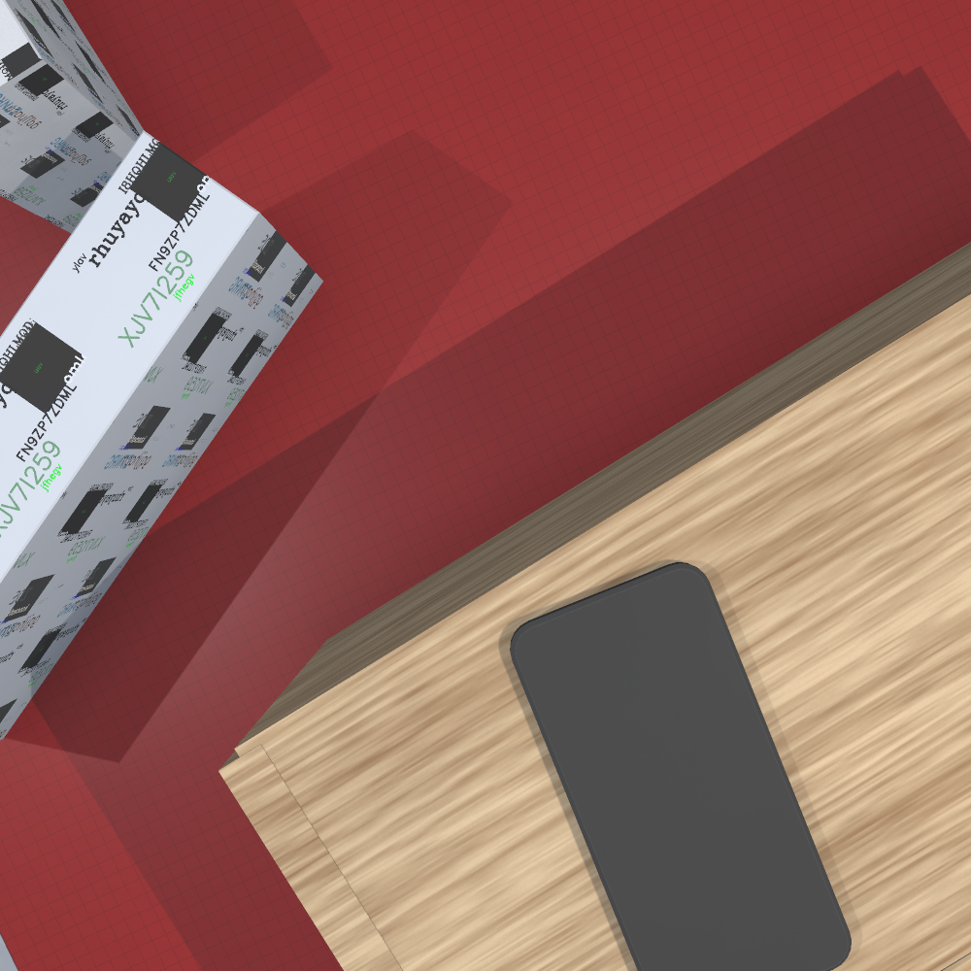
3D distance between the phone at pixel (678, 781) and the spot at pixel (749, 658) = 48 mm
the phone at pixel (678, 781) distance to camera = 405 mm
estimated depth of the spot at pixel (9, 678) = 582 mm
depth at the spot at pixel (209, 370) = 552 mm
